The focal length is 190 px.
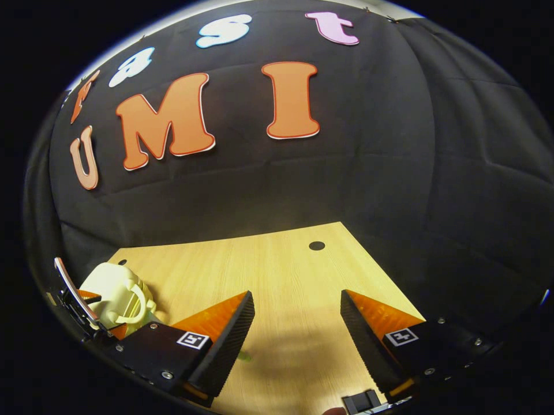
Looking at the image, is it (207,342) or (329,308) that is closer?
(207,342)

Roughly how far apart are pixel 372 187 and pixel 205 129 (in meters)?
0.605

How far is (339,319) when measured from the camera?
0.307m

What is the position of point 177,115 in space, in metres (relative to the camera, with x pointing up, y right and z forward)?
(0.307, -0.299, 0.428)

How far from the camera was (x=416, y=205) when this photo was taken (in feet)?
1.728

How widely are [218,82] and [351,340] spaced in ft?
2.543

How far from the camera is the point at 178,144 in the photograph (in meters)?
0.479

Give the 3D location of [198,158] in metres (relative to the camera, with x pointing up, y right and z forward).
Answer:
(0.168, -0.240, 0.515)

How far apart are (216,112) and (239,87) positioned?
104 millimetres

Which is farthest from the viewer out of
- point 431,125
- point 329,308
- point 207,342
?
point 431,125

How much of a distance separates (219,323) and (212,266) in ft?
1.604

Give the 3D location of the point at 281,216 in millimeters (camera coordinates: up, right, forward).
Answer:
(-36, 17, 659)

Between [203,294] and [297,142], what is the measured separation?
55.5 centimetres

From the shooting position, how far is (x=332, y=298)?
36.6 centimetres

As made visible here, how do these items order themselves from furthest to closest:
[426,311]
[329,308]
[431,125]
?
[426,311] → [431,125] → [329,308]

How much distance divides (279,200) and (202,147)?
31.6cm

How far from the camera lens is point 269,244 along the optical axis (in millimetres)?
624

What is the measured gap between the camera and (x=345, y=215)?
686 millimetres

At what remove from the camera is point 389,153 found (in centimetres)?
54.4

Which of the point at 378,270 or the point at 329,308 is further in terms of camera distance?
the point at 378,270

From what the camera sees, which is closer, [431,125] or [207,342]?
[207,342]

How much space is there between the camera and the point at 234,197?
0.601 metres

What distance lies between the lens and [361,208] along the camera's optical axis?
2.187 feet
